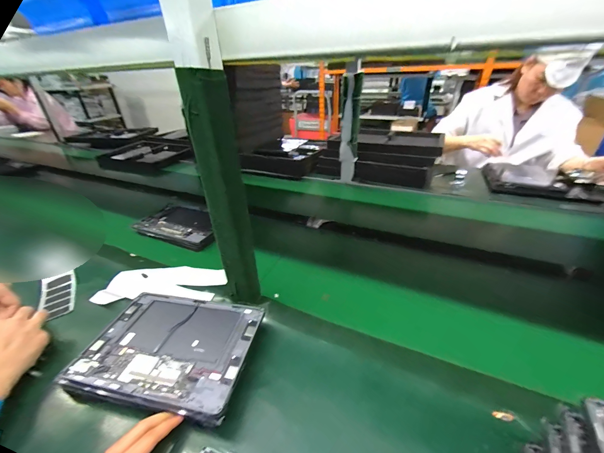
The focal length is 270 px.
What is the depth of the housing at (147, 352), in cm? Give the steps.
Edge pixels: (54, 379), (224, 418)
Physical size ≈ 27.2 cm
Size in the image = √((224 − 54)² + (418 − 379)²) = 174 px
Distance = focal length × physical size ÷ size in the image = 270 × 27.2 ÷ 174 = 42.2 cm
